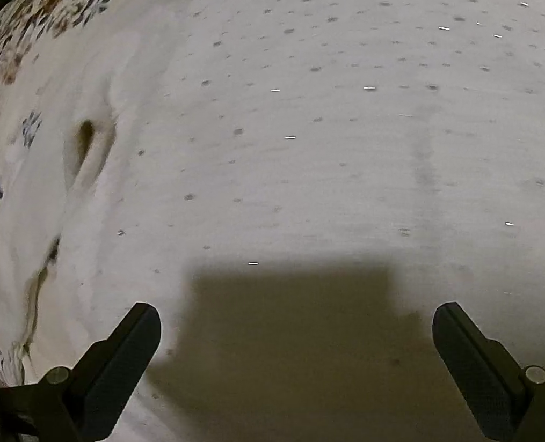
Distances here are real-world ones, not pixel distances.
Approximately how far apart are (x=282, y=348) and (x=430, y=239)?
3.52 inches

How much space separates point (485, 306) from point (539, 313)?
30mm

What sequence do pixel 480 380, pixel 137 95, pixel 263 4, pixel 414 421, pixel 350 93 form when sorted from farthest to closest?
pixel 137 95, pixel 263 4, pixel 350 93, pixel 414 421, pixel 480 380

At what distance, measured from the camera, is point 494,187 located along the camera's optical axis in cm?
12.8

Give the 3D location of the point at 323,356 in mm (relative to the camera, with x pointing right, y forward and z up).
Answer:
(24, 148, -66)

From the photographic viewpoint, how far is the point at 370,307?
144mm

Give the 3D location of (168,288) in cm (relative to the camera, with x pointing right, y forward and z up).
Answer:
(-6.2, 18.7, -4.1)

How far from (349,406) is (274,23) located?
0.235 meters

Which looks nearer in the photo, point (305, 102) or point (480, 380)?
point (480, 380)

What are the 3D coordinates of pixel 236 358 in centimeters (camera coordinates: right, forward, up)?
(-2.0, 16.6, -7.4)

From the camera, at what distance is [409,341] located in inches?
5.29

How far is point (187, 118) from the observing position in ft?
0.671

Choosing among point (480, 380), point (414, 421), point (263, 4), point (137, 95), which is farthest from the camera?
point (137, 95)

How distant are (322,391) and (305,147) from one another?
4.98 inches

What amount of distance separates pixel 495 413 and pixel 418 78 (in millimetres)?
158

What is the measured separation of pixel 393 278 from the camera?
142 millimetres

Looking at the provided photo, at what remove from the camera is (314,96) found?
17.3cm

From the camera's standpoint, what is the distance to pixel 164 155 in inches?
8.10

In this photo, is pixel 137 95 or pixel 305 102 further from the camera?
pixel 137 95

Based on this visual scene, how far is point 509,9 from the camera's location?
13.1 centimetres

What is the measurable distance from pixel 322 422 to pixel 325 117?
16.2 centimetres

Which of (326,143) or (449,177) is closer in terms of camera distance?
(449,177)

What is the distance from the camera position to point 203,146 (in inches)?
7.68
